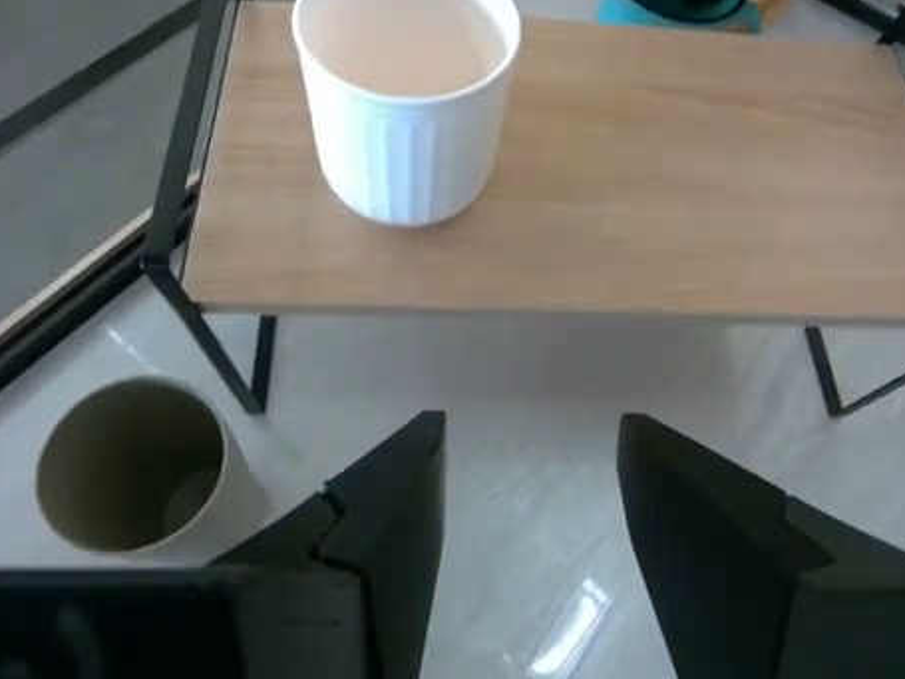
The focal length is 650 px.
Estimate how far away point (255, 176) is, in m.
0.313
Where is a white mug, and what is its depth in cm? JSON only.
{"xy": [406, 24], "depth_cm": 27.9}
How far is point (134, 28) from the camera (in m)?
1.779
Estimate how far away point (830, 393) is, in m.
0.461
